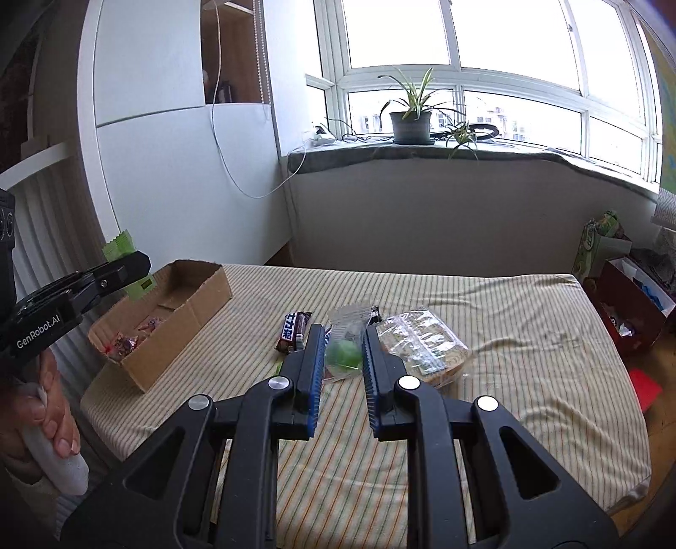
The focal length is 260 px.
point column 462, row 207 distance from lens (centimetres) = 72.1
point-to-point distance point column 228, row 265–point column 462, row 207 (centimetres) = 67.1
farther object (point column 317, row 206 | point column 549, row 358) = point column 317, row 206
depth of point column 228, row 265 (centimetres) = 54.6
